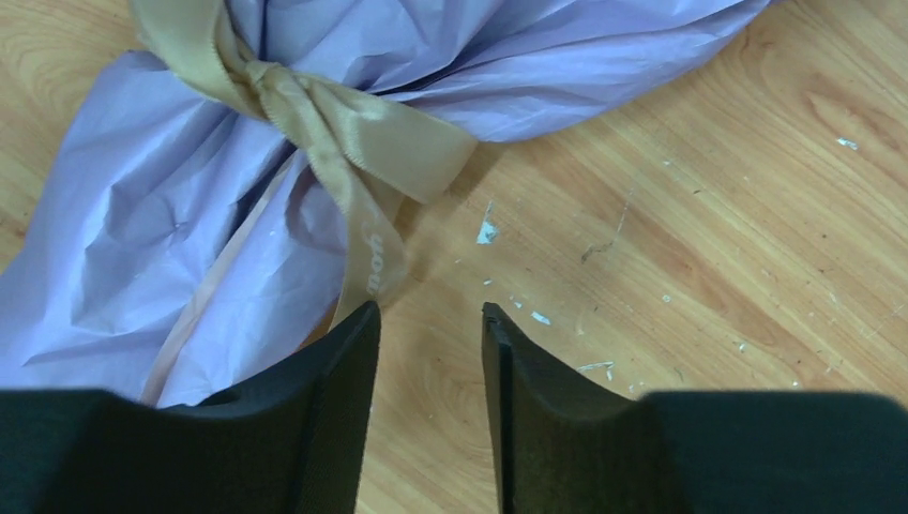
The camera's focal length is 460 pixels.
sensor-to-tan ribbon located at (386, 152) distance (centimetres) = 12.9
the lilac paper located at (512, 66) from gripper fingertips (centimetres) = 7.9
left/right shift for the tan ribbon located at (386, 152) (centimetres; use signs: + is right) = -1.2
